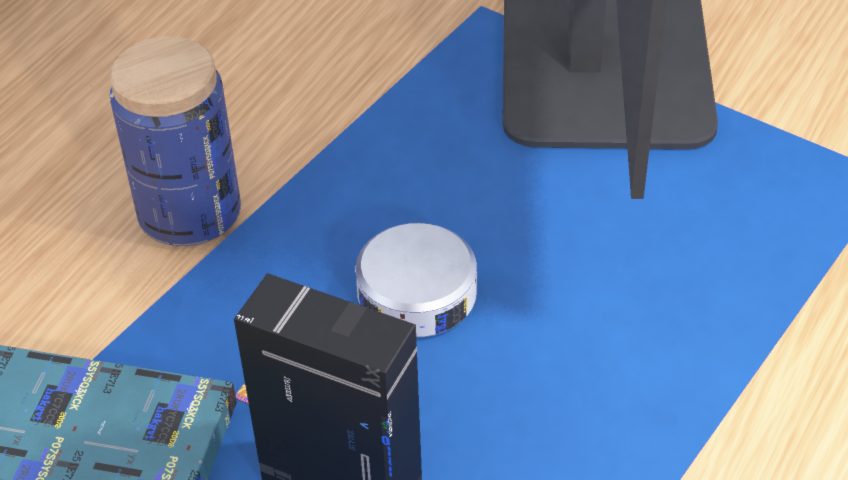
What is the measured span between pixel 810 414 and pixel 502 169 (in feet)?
1.015

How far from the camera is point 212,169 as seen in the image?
106.1cm

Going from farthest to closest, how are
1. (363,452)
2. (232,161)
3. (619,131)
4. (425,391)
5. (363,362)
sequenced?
(619,131)
(232,161)
(425,391)
(363,452)
(363,362)

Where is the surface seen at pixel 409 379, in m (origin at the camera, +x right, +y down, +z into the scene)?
(-0.008, 0.080, 0.857)

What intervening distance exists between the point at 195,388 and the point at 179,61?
0.228m

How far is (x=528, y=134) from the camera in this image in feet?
3.834

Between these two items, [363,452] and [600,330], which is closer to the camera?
[363,452]

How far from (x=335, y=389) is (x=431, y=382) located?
0.579 ft

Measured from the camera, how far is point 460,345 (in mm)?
1035

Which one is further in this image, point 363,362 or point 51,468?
point 51,468

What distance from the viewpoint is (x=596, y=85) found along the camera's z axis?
3.962 ft

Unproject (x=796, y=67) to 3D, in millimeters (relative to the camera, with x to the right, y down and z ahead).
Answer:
(309, -143, 1234)

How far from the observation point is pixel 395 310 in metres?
1.018

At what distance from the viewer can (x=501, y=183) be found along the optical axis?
3.758 ft

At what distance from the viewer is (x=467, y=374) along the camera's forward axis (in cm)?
101.7

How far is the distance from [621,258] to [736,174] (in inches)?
5.10

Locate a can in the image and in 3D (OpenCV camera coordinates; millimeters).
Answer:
[418,276], at (-4, 25, 1033)

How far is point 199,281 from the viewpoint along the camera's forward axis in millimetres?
1082
